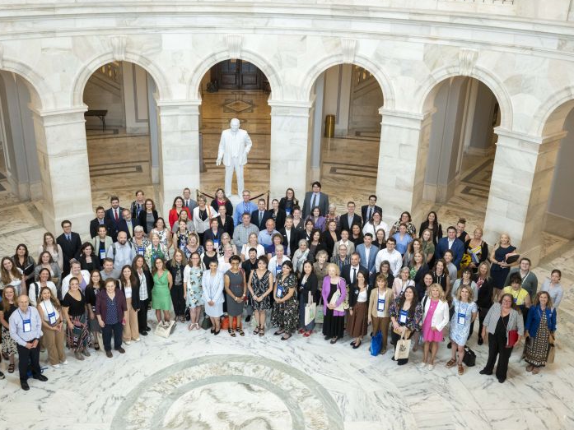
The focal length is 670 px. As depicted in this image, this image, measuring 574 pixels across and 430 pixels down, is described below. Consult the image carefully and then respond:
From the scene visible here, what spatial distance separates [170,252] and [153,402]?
263cm

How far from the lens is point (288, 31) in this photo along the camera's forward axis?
1432cm

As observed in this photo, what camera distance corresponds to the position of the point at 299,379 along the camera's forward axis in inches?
404

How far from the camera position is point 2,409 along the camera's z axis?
9.35 m

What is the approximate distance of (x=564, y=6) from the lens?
37.7 feet

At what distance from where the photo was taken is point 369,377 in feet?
34.1

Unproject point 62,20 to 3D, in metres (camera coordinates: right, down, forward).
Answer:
(-4.44, -3.84, 13.21)

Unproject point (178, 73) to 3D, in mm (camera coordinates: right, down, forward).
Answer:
(-2342, -3051, 14456)

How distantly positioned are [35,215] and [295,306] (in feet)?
25.8

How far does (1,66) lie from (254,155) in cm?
887

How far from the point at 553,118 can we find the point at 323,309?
5.64m

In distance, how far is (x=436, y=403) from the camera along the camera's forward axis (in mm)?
9905

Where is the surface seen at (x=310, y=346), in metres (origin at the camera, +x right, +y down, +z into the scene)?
(0.39, 2.16, 11.08)

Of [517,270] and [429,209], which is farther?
[429,209]

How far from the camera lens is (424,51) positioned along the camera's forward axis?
13.5 meters

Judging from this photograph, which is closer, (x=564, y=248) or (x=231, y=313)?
(x=231, y=313)

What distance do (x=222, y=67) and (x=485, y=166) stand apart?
527 inches

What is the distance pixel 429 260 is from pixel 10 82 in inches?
400

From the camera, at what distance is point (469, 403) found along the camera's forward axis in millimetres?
9925

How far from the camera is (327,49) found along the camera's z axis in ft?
46.9

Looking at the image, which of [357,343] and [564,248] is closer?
[357,343]
